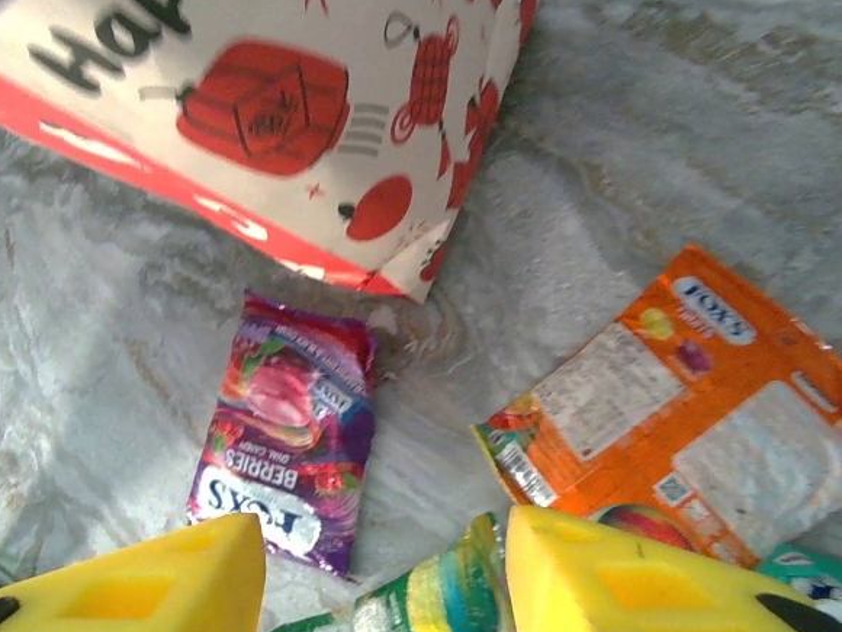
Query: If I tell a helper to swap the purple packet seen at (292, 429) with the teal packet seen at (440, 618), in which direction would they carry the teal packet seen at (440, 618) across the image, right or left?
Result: Left.
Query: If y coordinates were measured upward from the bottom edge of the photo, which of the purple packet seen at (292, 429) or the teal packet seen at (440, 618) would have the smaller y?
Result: The teal packet.
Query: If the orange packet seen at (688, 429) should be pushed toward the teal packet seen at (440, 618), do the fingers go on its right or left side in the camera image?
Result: Right.
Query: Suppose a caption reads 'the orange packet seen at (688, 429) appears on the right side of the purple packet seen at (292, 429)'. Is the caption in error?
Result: No.
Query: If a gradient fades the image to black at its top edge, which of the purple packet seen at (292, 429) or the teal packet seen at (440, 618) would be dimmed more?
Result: The purple packet.
